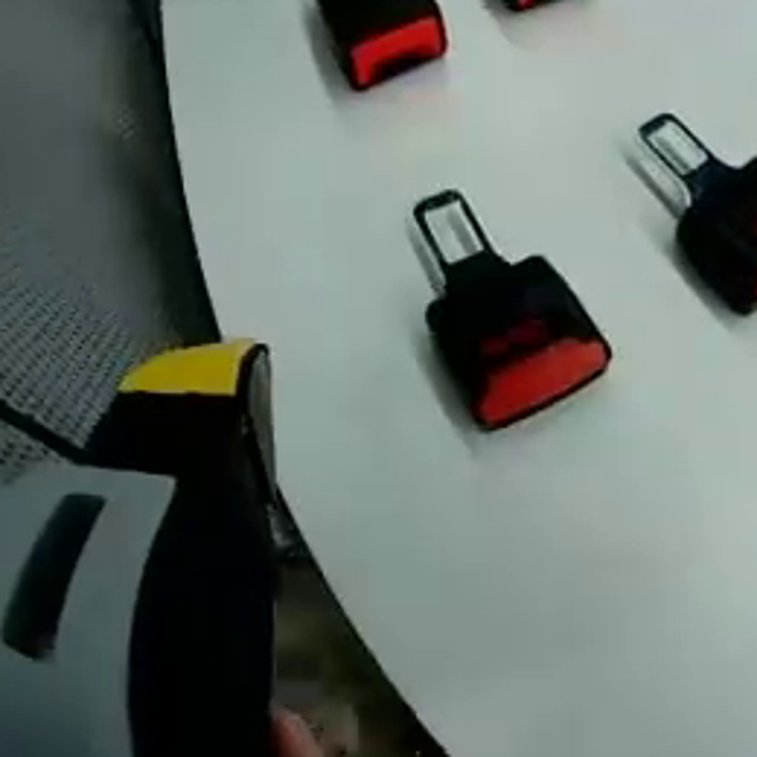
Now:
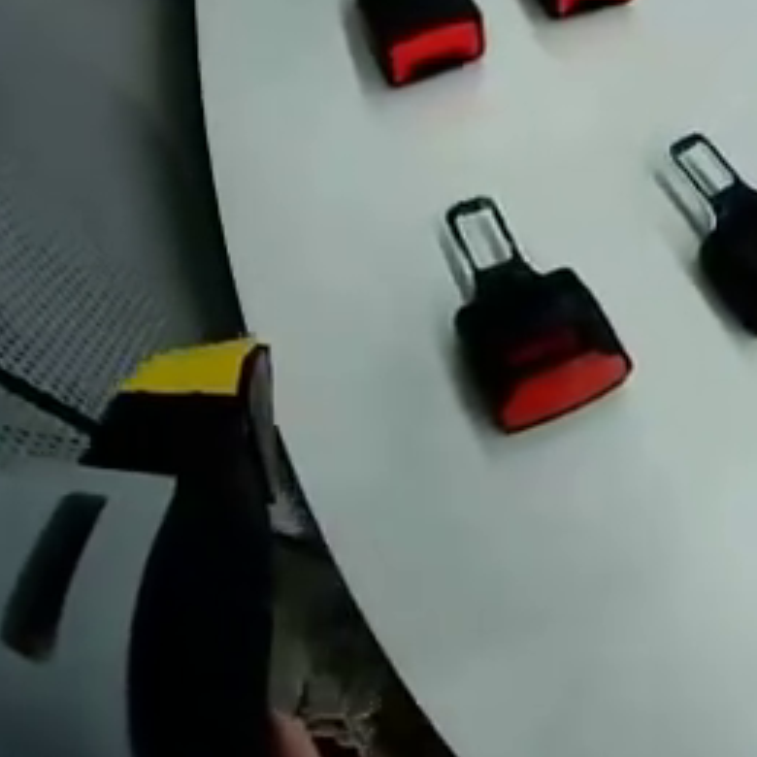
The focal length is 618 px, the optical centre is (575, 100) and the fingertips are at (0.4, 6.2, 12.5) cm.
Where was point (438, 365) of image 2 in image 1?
[413, 363]
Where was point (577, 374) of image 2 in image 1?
[556, 364]
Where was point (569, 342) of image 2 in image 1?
[544, 331]
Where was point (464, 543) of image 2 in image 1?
[449, 546]
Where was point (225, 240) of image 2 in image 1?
[198, 255]
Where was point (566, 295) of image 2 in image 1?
[539, 284]
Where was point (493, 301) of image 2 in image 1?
[464, 294]
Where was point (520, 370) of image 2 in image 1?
[496, 363]
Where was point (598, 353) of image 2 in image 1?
[575, 341]
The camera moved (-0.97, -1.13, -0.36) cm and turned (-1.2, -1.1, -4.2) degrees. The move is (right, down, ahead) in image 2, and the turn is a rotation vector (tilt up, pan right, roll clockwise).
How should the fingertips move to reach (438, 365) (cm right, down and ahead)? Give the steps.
In image 1: (413, 363)
Lens distortion: noticeable, but triangulation still works here
Without the rotation = (413, 363) rotated by (1.2, 1.1, 4.2) degrees = (409, 335)
Shift in y = 335 - 365 = -30 px
Pixels from centre = 335 - 100 = 235 px
Depth = (focal length * move down - pixels from centre * move ahead) / shift = (618 * (-1.13) - 235 * (-0.36)) / (-30) = (-698.34 - (-84.6)) / (-30) = -613.74 / (-30) = 20.5 cm
Right of the camera ~ -4.9 cm
Down from the camera ~ 9.5 cm
From the fingertips = (right, down, depth) - fingertips = (-4.9, 9.5, 20.5) - (0.4, 6.2, 12.5) = (-5.3, 3.3, 8.0) cm
Between the fingers? no
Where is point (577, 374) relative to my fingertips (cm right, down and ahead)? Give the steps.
In image 1: (556, 364)
Lens distortion: too large to triangulate
Estimated depth ~ 19.4 cm
Right of the camera ~ 0.1 cm
Down from the camera ~ 9.2 cm
From the fingertips = (right, down, depth) - fingertips = (0.1, 9.2, 19.4) - (0.4, 6.2, 12.5) = (-0.3, 3.0, 6.9) cm
Between the fingers? no
